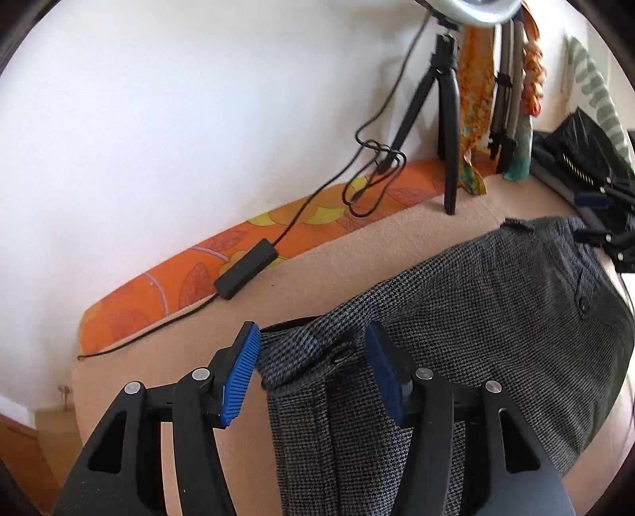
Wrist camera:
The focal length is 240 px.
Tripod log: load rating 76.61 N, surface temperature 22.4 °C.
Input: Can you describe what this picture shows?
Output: Grey patterned trousers lie on a beige surface in front of my gripper, with an orange patterned fabric, a black cord and a small black tripod near a white wall behind them.
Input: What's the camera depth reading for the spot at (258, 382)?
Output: 16.8 cm.
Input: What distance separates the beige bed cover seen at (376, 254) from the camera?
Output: 22.3 cm.
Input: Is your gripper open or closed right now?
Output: My gripper is open.
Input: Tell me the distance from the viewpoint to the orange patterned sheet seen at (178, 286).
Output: 23.9 cm.
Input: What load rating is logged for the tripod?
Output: The tripod's logged load rating is 76.61 N.
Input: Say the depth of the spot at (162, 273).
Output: 25.6 cm.
